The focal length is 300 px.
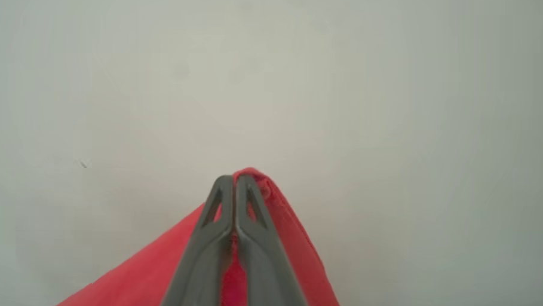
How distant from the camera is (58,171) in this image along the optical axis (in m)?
0.32

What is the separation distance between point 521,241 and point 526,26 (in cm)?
19.7

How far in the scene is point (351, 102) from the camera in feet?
1.01

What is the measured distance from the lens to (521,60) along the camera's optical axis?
290 mm

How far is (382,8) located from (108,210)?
37.7 cm

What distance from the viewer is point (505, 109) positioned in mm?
299

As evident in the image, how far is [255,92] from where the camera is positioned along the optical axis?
0.34m

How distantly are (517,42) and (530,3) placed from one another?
0.121ft

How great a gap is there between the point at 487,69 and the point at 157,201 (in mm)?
361

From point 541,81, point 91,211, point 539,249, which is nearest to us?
point 539,249

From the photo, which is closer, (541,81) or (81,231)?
(541,81)

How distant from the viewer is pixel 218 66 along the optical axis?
33.2cm

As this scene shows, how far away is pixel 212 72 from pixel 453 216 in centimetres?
27.7

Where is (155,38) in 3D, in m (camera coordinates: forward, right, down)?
(0.328, -0.136, -0.134)

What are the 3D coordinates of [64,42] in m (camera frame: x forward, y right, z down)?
(0.340, -0.259, -0.140)

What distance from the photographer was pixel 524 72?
0.29 meters

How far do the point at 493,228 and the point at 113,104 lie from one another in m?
0.38

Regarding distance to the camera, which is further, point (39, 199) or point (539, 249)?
point (39, 199)

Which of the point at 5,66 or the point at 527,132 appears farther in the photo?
the point at 5,66

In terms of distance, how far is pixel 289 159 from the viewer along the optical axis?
260mm

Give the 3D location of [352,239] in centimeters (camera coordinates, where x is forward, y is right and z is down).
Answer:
(29.1, 7.7, 8.3)

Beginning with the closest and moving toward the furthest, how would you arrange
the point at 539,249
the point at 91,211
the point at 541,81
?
the point at 539,249, the point at 541,81, the point at 91,211

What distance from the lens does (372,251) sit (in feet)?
0.97
